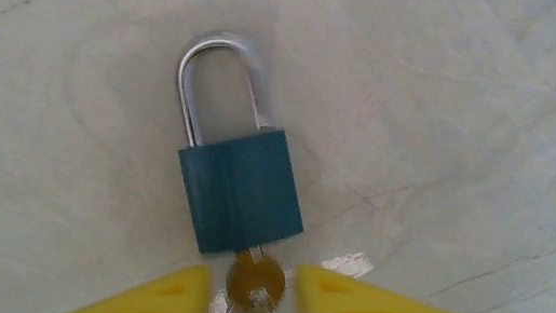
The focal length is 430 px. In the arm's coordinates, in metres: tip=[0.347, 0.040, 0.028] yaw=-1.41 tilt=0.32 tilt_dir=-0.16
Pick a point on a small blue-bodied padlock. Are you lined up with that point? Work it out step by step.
Small blue-bodied padlock: pixel (236, 179)
Going straight down, the gripper lands at: (248, 268)
Gap right in the image ≈ -0.002 m
Gap up in the image ≈ 0.023 m
Image right, in the arm's axes = (cos(yaw), sin(yaw)) = (cos(-1.41), sin(-1.41)) = (0.160, -0.987)
Image up, in the arm's axes = (-sin(yaw), cos(yaw)) = (0.987, 0.160)
Move = gap right * image right + gap up * image up = -0.002 * (0.160, -0.987) + 0.023 * (0.987, 0.160) = (0.022, 0.006) m
New position = tip + move = (0.347, 0.040) + (0.022, 0.006) = (0.369, 0.046) m
Distance to move = sqrt(0.022^2 + 0.006^2) = 0.023 m
Lined up (within 0.02 m)? 0.023 >= 0.02, so no
